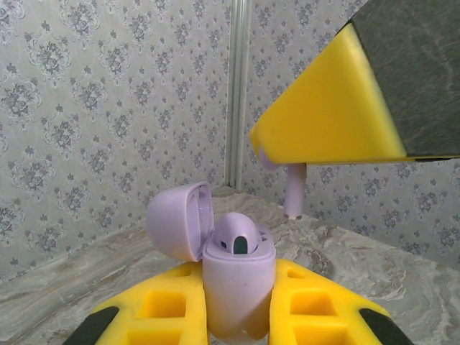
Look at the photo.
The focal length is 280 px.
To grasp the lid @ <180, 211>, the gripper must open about 2 centimeters.
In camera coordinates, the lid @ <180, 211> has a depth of 8 centimeters.
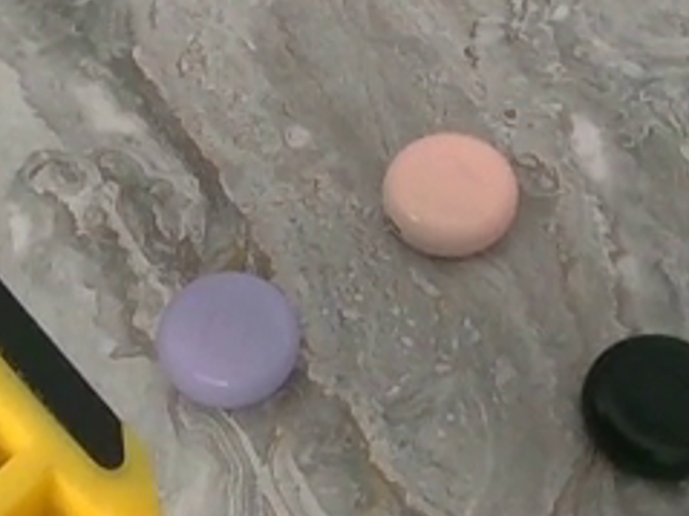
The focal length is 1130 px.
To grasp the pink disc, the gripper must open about 5 centimeters.
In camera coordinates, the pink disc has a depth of 41 centimeters.
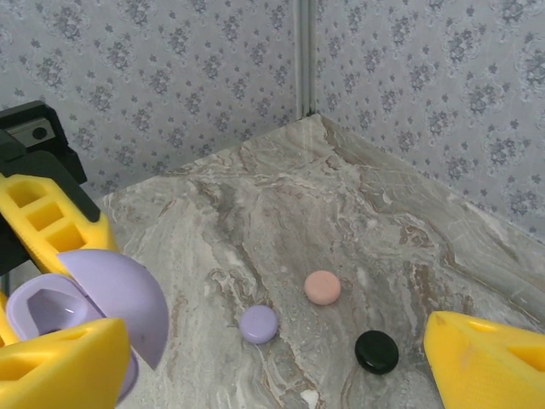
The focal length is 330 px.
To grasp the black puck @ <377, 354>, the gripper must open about 5 centimeters.
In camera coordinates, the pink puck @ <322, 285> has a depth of 45 centimeters.
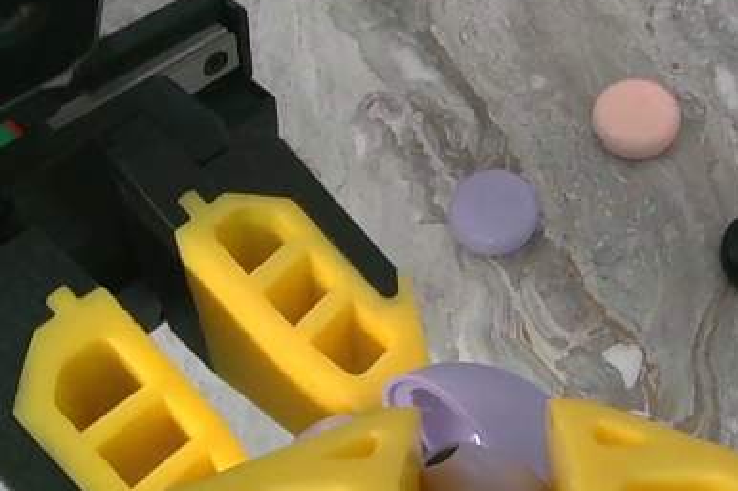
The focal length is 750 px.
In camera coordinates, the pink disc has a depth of 42 centimeters.
